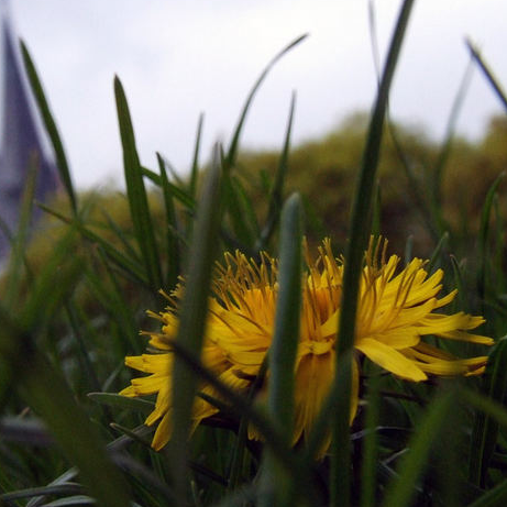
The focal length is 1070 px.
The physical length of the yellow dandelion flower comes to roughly 4.3 cm.
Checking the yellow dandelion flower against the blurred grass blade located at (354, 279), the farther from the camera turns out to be the yellow dandelion flower.
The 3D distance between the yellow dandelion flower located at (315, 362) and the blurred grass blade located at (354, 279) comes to 2.3 cm.
